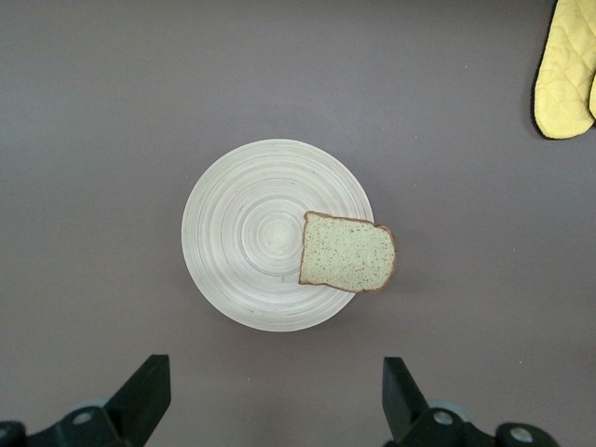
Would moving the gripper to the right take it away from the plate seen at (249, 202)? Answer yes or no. Yes.
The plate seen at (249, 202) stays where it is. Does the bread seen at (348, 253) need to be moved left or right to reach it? Left.
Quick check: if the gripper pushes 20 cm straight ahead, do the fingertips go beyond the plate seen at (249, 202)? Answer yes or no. No.
